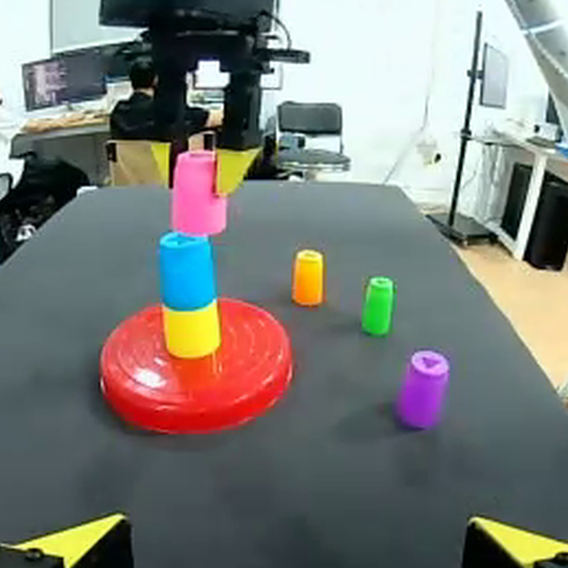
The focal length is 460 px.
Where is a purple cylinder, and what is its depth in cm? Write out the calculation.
Location: (422, 389)
Opposite edges: (413, 429), (431, 352)
Span in pixels = sqrt((431 - 413)^2 + (429 - 352)^2) = 79 px
Actual span: about 6.3 cm
Depth = focal length * actual span / span in pixels = 460 * 6.3 / 79 = 36.7 cm
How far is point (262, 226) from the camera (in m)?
0.699
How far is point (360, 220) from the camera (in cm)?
74.4
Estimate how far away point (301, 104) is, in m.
2.200
